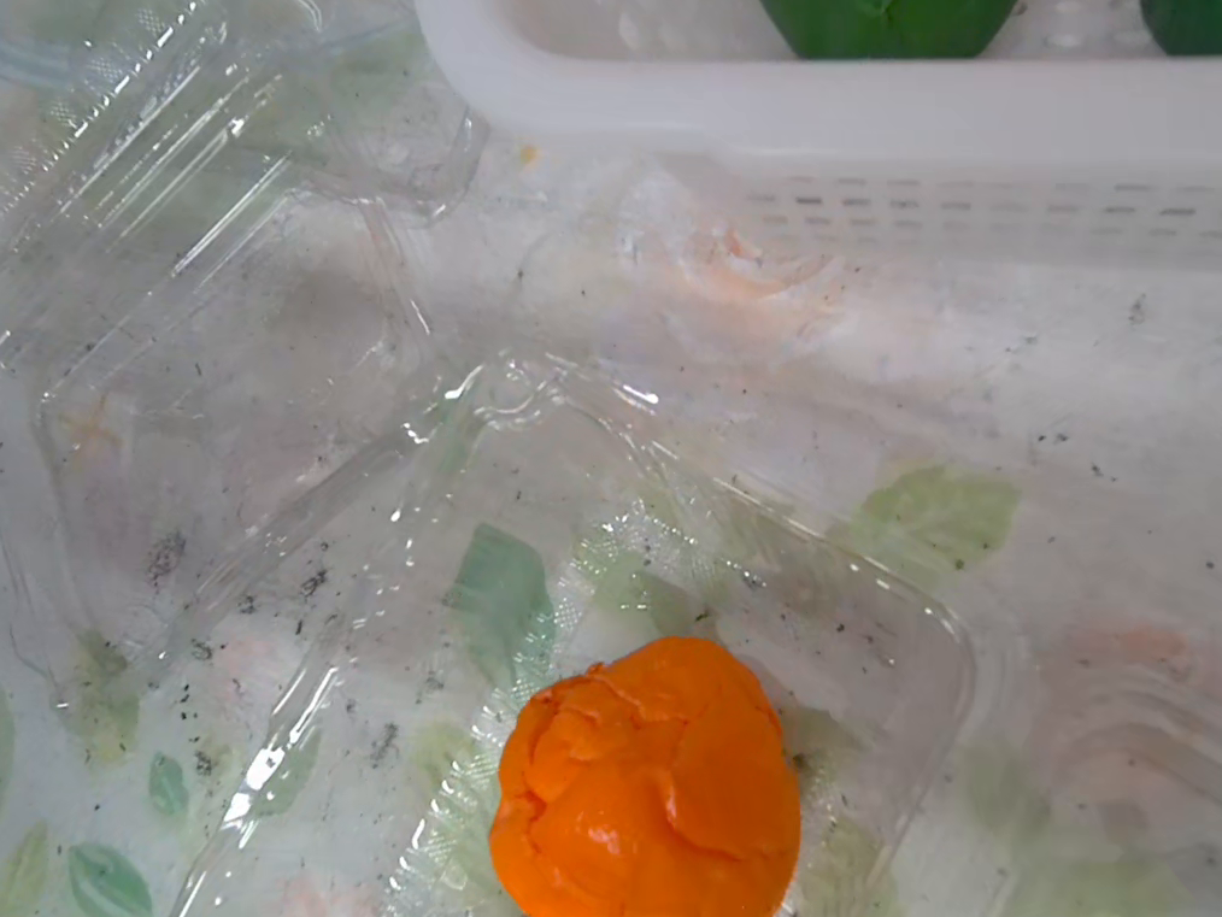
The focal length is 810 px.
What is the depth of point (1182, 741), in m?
0.184
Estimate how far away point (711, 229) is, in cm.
23.5
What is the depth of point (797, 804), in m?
0.182
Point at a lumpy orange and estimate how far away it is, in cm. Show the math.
Position in the image: (650, 789)
Endpoints: (502, 882), (788, 764)
Apparent span = √((788 - 502)² + (882 - 764)²) = 309 px
Actual span ≈ 6.4 cm
Distance from the camera = focal length × actual span / apparent span = 810 × 6.4 / 309 = 16.8 cm
